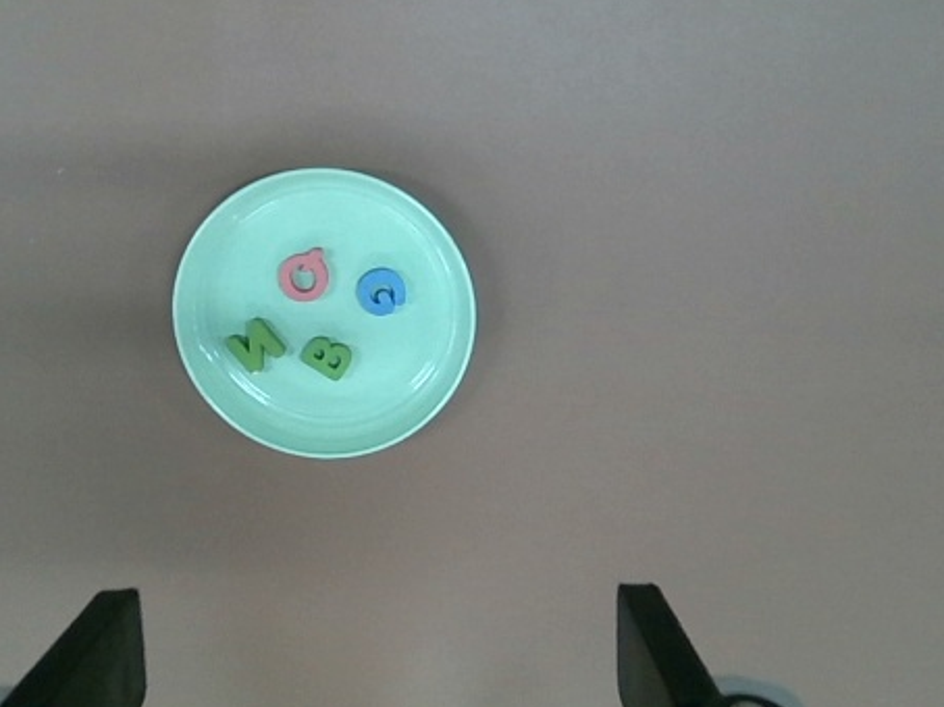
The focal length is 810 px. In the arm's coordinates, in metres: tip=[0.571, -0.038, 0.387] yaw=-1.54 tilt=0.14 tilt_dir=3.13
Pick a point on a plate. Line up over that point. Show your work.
Plate: pixel (325, 294)
Spot straight below the gripper: (414, 249)
Offset right in the picture ≈ -0.061 m
Offset up in the picture ≈ -0.031 m
Picture right, in the arm's axes = (cos(yaw), sin(yaw)) = (cos(-1.54), sin(-1.54)) = (0.031, -1.000)
Picture up, in the arm's axes = (-sin(yaw), cos(yaw)) = (1.000, 0.031)
Move = offset right * picture right + offset up * picture up = -0.061 * (0.031, -1.000) + (-0.031) * (1.000, 0.031) = (-0.033, 0.060) m
New position = tip + move = (0.571, -0.038) + (-0.033, 0.060) = (0.538, 0.022) m
Length of the move = sqrt((-0.033)^2 + 0.060^2) = 0.068 m
Lined up already (within 0.02 m)? 0.068 >= 0.02, so no
